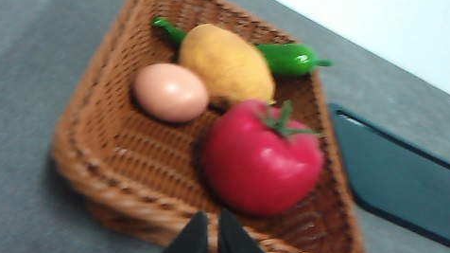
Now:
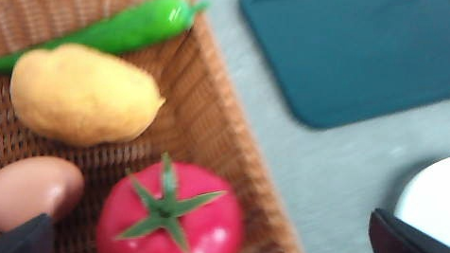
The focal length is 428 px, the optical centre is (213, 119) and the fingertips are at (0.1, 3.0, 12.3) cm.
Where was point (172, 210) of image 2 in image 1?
[283, 127]
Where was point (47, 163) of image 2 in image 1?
[192, 77]
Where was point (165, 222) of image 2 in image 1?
[277, 128]
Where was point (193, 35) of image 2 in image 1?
[308, 79]
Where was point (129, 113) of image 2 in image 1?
[257, 85]
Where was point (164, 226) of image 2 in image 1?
[276, 129]
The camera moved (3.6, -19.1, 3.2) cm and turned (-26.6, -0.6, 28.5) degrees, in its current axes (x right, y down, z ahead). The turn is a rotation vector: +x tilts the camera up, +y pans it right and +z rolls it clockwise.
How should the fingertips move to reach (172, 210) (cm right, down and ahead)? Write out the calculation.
Same point in image 1: (283, 127)
Lens distortion: small
With the camera's turn undone = (283, 127) rotated by (26.6, 0.6, -28.5) degrees = (238, -119)
Shift in y = -119 - 210 = -329 px
Pixels from centre = -119 - 119 = -238 px
Depth = (focal length * move down - pixels from centre * move ahead) / shift = (428 * (-19.1) - (-238) * 3.2) / (-329) = (-8174.8 - (-761.6)) / (-329) = -7413.2 / (-329) = 22.5 cm
Right of the camera = (x - centre x) * depth / focal length = (172 - 213) * 22.5 / 428 = -2.2 cm
Down from the camera = (y - centre y) * depth / focal length = (210 - 119) * 22.5 / 428 = 4.8 cm
Offset = (right, down, depth) - fingertips = (-2.2, 4.8, 22.5) - (0.1, 3.0, 12.3) = (-2.3, 1.8, 10.2) cm
Between the fingers? no
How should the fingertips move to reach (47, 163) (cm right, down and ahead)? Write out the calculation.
Same point in image 1: (192, 77)
Lens distortion: small
With the camera's turn undone = (192, 77) rotated by (26.6, 0.6, -28.5) degrees = (118, -123)
Shift in y = -123 - 163 = -286 px
Pixels from centre = -123 - 119 = -242 px
Depth = (focal length * move down - pixels from centre * move ahead) / shift = (428 * (-19.1) - (-242) * 3.2) / (-286) = (-8174.8 - (-774.4)) / (-286) = -7400.4 / (-286) = 25.9 cm
Right of the camera = (x - centre x) * depth / focal length = (47 - 213) * 25.9 / 428 = -10.0 cm
Down from the camera = (y - centre y) * depth / focal length = (163 - 119) * 25.9 / 428 = 2.7 cm
Offset = (right, down, depth) - fingertips = (-10.0, 2.7, 25.9) - (0.1, 3.0, 12.3) = (-10.1, -0.3, 13.6) cm
Between the fingers? no
